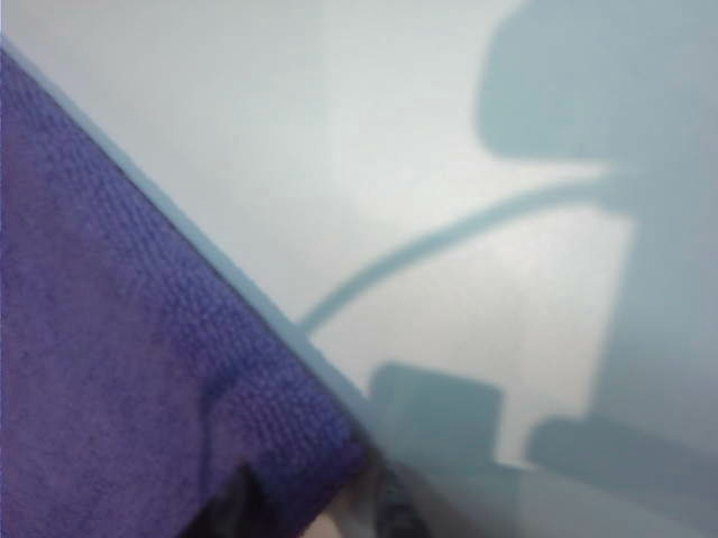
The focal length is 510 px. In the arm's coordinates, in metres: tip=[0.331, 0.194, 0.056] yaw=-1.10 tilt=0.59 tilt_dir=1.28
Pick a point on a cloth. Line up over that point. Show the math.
Cloth: at (122, 371)
Going straight down, the gripper lands at: (334, 451)
Error right in the picture ≈ -0.060 m
Error up in the picture ≈ 0.005 m
Picture right, in the arm's axes = (cos(yaw), sin(yaw)) = (cos(-1.10), sin(-1.10)) = (0.454, -0.891)
Picture up, in the arm's axes = (-sin(yaw), cos(yaw)) = (0.891, 0.454)
Move = error right * picture right + error up * picture up = -0.060 * (0.454, -0.891) + 0.005 * (0.891, 0.454) = (-0.023, 0.056) m
Goal = tip + move = (0.331, 0.194) + (-0.023, 0.056) = (0.308, 0.250) m
Length of the move = sqrt((-0.023)^2 + 0.056^2) = 0.061 m
Lined up already (within 0.02 m)? 0.061 >= 0.02, so no
